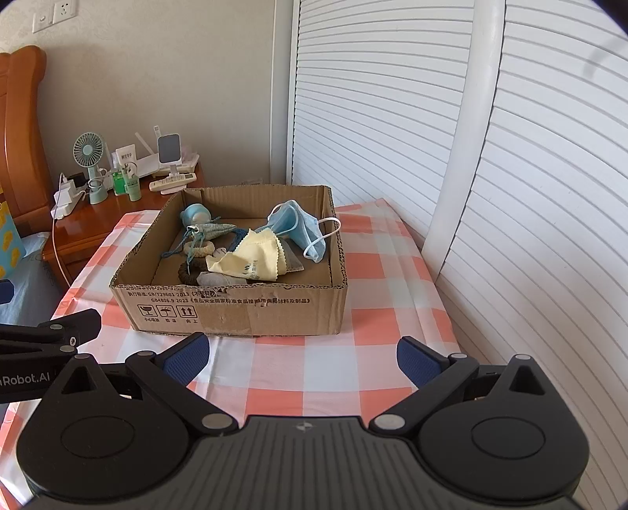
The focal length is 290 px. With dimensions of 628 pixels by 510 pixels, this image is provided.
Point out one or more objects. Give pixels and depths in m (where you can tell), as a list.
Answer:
- table (330,377): 0.287 m
- blue face mask (302,228): 0.401 m
- dark braided ring (183,275)
- grey sock (220,279)
- open cardboard box (243,310): 0.289 m
- light blue round toy (195,215): 0.422 m

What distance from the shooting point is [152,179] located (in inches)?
31.20

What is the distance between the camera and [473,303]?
0.39 metres

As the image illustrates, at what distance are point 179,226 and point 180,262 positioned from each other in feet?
0.30

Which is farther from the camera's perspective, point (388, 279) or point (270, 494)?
point (388, 279)

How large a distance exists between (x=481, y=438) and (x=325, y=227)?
365mm

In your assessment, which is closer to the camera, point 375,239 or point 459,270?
point 459,270

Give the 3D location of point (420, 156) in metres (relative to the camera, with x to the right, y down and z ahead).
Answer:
(0.206, -0.200, 0.465)

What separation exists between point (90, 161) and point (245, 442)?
2.958 ft

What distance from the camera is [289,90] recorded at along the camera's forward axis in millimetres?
894

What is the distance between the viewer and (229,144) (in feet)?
3.21

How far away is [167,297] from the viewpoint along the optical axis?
27.4 cm

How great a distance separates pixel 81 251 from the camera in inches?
22.10

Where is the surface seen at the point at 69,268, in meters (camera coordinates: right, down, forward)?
(-0.602, -0.002, 0.573)

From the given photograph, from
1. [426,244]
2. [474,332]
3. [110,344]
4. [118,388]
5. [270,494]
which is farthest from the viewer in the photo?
[426,244]

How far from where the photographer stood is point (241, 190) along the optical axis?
1.525ft

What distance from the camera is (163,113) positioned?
80.2 centimetres

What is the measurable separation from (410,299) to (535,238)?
0.19 metres
